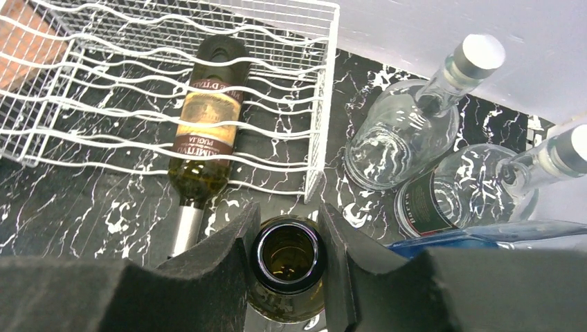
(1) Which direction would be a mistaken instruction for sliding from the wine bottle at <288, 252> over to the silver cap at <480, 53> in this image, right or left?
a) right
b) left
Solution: b) left
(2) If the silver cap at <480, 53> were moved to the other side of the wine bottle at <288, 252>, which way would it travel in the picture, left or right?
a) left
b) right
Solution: a) left
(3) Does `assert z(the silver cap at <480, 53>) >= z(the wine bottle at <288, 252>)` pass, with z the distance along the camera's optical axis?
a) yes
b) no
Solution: a) yes
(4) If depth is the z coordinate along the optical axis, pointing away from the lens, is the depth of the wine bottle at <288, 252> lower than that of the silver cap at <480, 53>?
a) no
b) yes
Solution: b) yes
